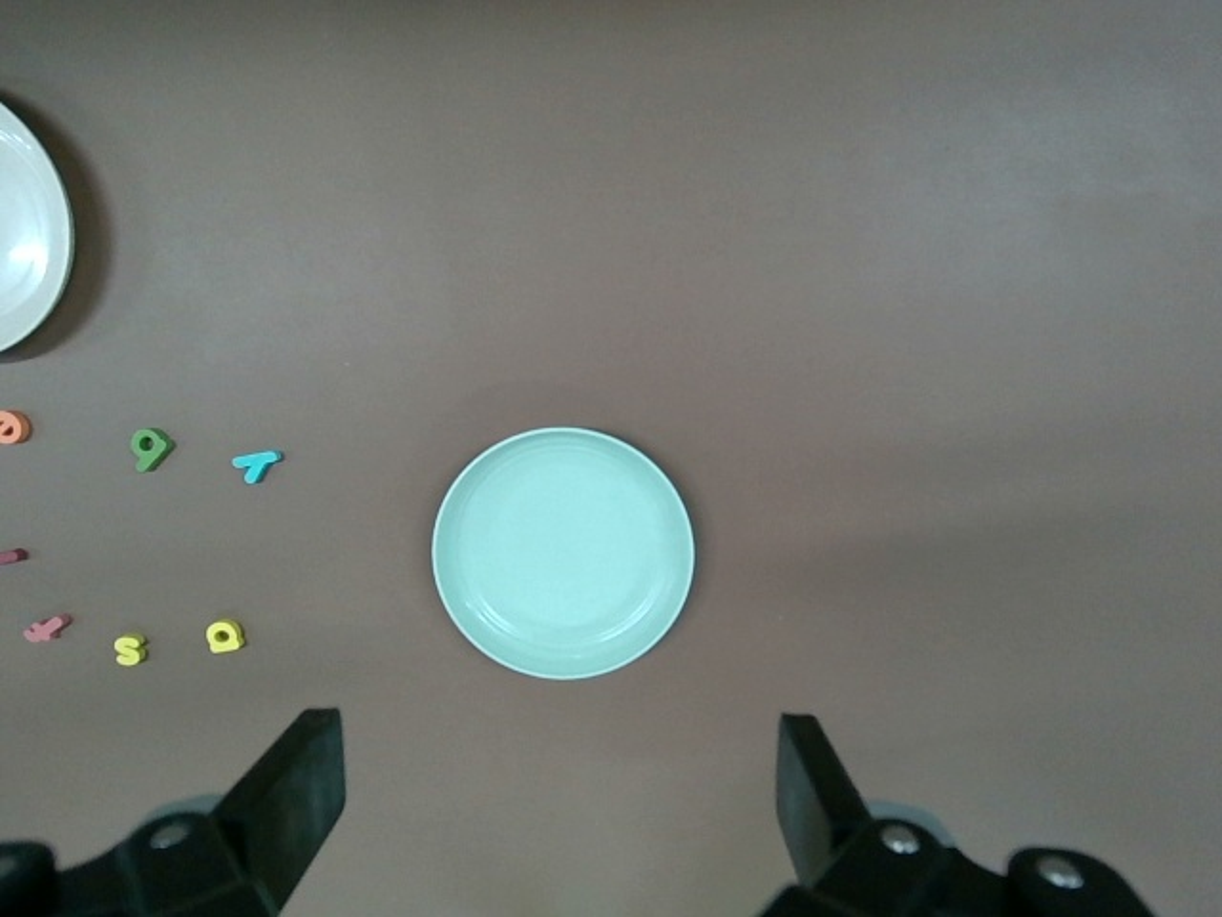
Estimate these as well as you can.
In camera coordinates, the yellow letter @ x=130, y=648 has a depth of 0.59 metres.
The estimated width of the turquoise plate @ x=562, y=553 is 0.20 metres.
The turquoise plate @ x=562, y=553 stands 0.02 metres high.
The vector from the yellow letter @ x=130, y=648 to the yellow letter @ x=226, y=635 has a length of 0.08 metres.
